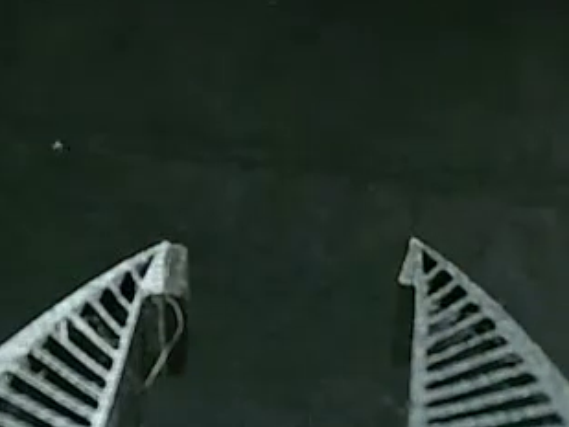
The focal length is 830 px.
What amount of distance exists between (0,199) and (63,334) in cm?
22.2

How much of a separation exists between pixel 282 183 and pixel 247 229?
24 mm

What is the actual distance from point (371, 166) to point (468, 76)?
6.3 centimetres

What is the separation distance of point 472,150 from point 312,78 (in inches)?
2.82

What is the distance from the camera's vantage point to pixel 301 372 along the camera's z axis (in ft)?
0.962

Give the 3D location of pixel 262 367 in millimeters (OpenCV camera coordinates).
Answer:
(-8, 53, 293)

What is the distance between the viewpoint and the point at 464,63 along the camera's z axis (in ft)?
1.161

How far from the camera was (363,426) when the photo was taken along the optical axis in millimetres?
287

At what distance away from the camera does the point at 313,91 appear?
0.343 m

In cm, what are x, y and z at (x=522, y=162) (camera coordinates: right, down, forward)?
(9.5, -2.0, 33.5)

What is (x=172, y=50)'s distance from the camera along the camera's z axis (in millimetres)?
347

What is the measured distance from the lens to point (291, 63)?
0.348 metres

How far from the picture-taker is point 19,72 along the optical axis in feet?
1.106

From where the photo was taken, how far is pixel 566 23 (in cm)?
36.6

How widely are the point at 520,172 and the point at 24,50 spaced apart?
0.687 ft

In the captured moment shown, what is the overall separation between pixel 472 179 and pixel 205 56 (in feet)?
0.397

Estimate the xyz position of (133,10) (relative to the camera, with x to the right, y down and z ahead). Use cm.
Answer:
(-6.6, -8.9, 35.4)

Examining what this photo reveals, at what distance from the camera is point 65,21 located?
34.9 cm
